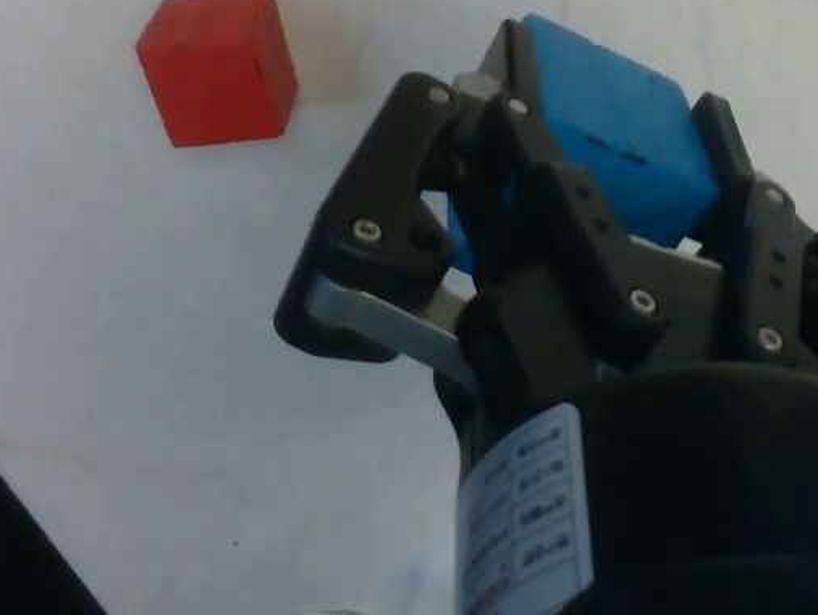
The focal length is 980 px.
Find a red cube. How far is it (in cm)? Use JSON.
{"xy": [214, 52], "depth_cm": 40.1}
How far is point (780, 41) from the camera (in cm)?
45.6
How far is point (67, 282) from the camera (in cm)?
54.0
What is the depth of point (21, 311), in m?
0.553
